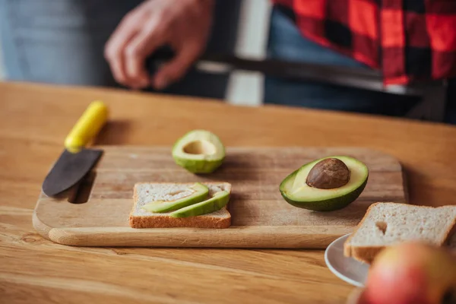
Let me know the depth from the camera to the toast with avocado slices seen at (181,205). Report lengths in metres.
1.019 metres.
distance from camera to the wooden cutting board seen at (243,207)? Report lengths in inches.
41.7 inches.
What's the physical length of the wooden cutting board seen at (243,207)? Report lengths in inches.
16.3 inches.
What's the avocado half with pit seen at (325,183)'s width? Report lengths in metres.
0.056 metres.
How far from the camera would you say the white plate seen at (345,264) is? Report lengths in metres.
0.960 metres.
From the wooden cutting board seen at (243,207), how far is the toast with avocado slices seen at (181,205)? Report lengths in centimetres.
7.9 centimetres.
